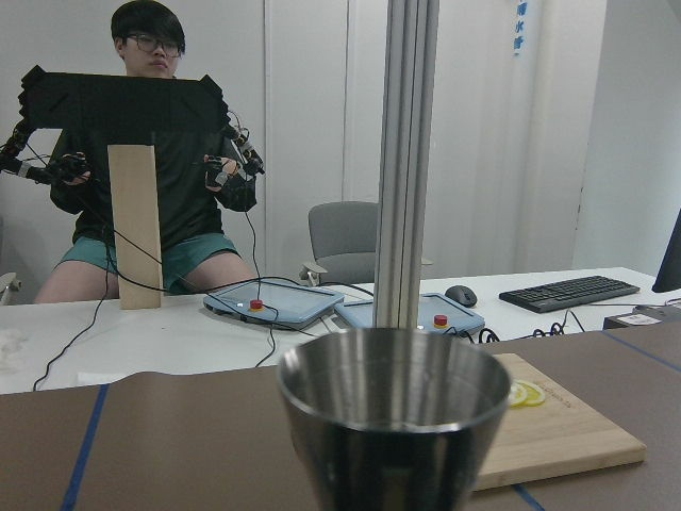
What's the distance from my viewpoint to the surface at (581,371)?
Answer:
Somewhere near 71.9 centimetres.
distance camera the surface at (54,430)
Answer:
About 53.9 centimetres from the camera.
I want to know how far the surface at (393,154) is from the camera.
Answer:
It's about 66.6 centimetres away.
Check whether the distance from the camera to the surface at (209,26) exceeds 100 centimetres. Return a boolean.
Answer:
True
